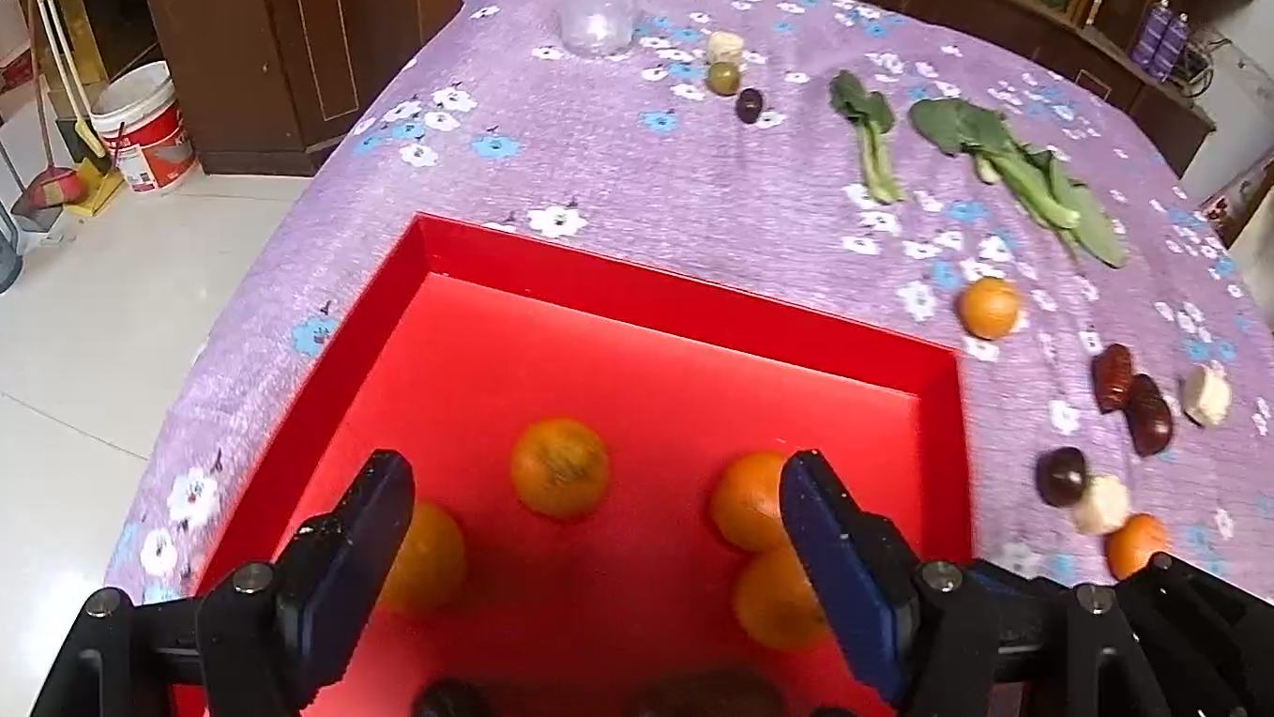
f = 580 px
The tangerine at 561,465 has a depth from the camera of seventeen centimetres.
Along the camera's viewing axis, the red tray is twenty-three centimetres out.
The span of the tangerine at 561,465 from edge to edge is three centimetres.
